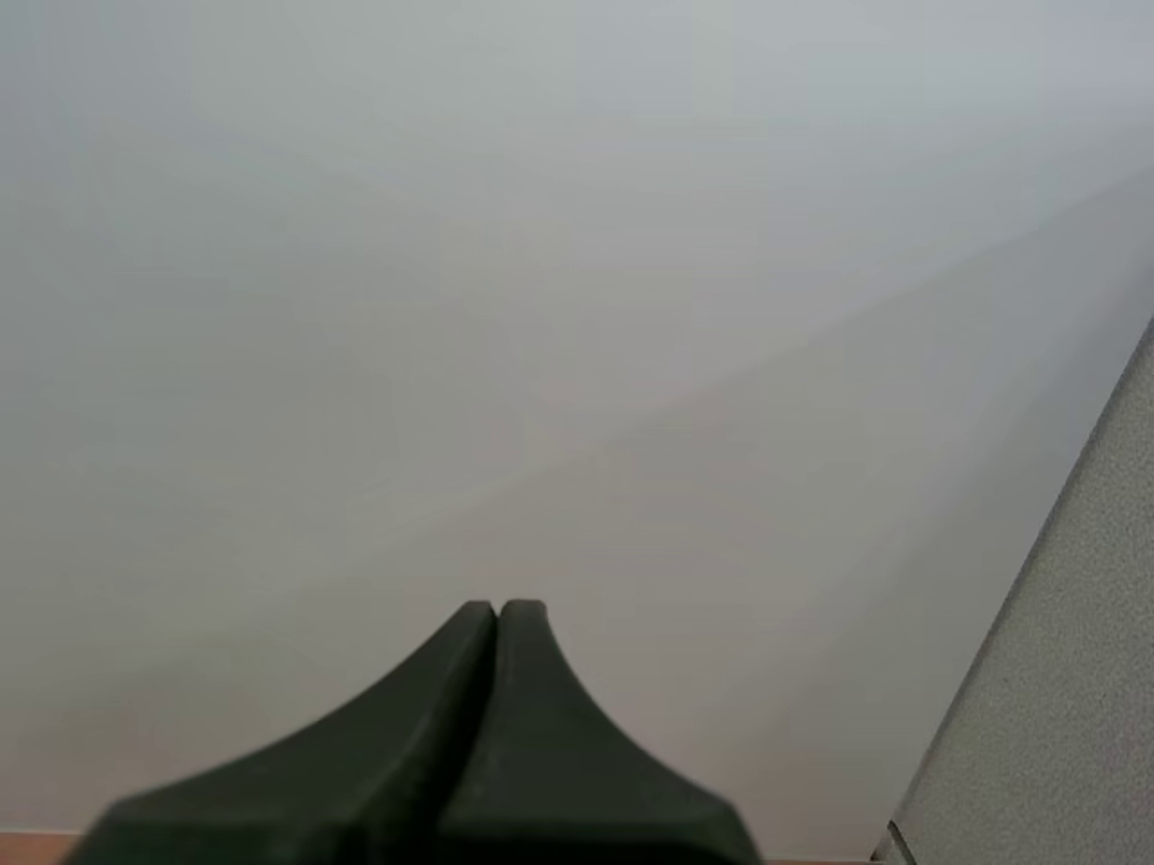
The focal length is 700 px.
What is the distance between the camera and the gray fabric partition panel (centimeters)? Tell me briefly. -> 48.2 centimeters.
